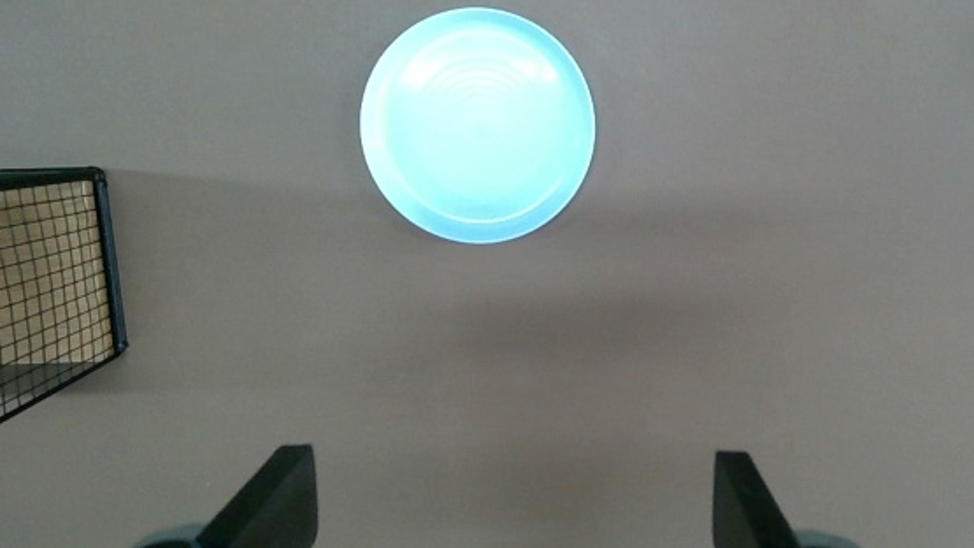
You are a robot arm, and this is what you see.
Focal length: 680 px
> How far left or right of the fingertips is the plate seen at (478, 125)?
2.2 inches left
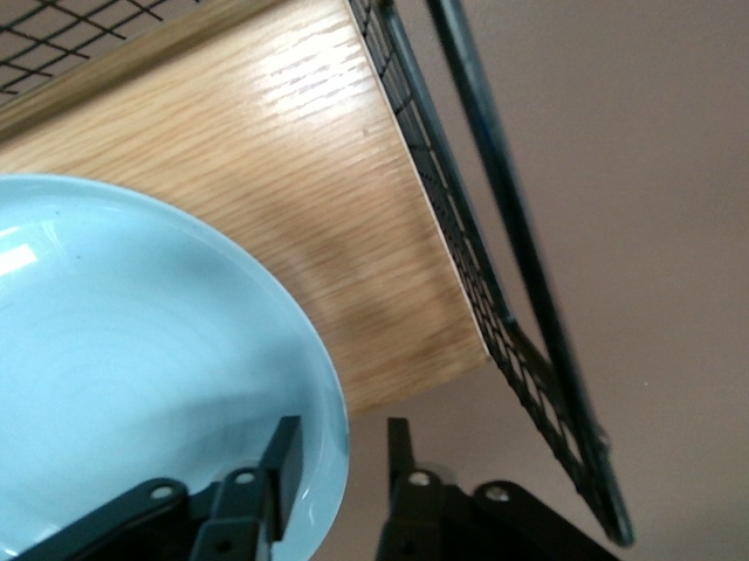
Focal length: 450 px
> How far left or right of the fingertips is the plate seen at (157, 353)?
2.8 inches left
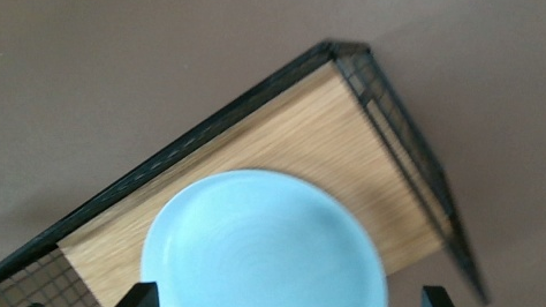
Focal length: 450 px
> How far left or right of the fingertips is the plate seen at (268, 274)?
1.1 inches left
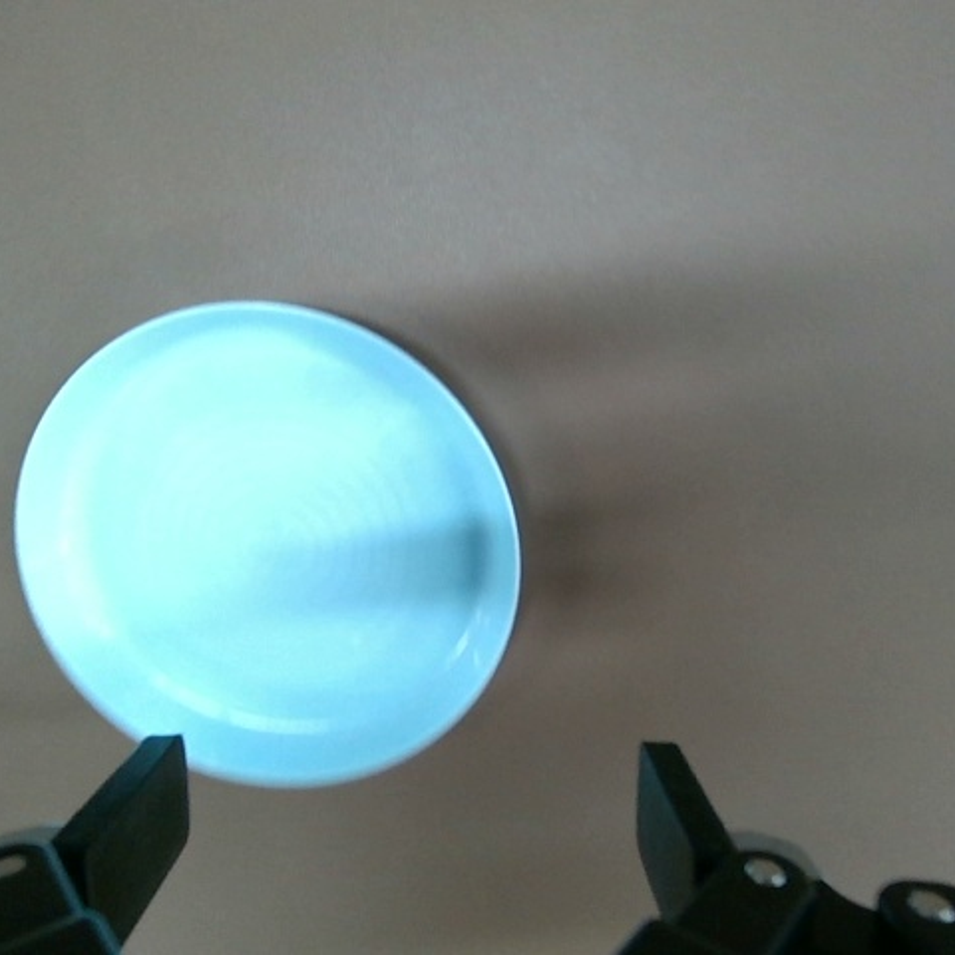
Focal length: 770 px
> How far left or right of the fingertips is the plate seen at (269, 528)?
2.5 inches left
